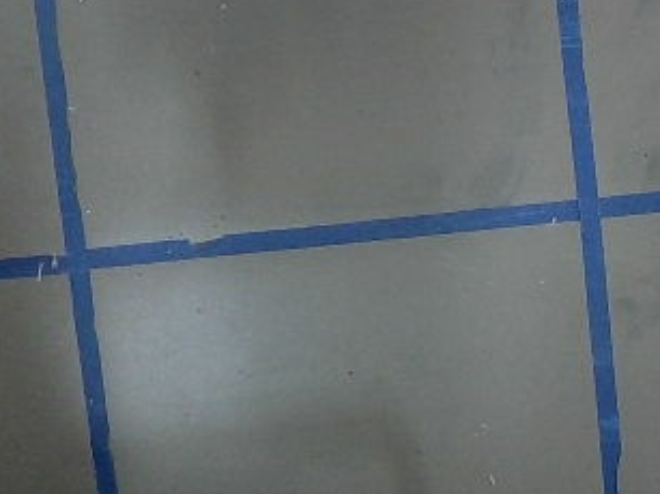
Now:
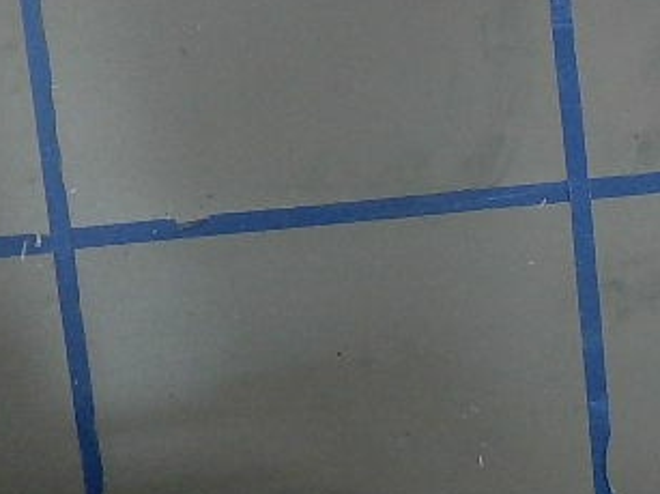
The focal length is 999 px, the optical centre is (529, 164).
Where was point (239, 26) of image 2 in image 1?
[252, 48]
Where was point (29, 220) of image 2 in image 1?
[44, 240]
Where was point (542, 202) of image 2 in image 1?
[553, 221]
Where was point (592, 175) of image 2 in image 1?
[602, 193]
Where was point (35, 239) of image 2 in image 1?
[51, 260]
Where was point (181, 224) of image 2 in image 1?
[195, 244]
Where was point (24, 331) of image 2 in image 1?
[40, 351]
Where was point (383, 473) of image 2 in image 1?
[395, 491]
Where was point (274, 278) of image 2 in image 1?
[286, 297]
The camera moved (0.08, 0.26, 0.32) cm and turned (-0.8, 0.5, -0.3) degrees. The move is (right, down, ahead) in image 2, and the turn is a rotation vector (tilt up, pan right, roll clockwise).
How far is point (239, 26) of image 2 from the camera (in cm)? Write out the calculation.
Same point in image 1: (252, 48)
Lens distortion: small
Without the rotation = (252, 48) rotated by (0.8, -0.5, 0.3) degrees = (243, 32)
Disparity in y = 32 − 26 = 6 px, too small to triangulate
Depth by eye ≈ 46.1 cm
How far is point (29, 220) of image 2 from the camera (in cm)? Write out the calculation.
Same point in image 1: (44, 240)
Lens distortion: small
Without the rotation = (44, 240) rotated by (0.8, -0.5, 0.3) degrees = (33, 224)
Disparity in x = 33 − 29 = 4 px, too small to triangulate
Depth by eye ≈ 46.9 cm
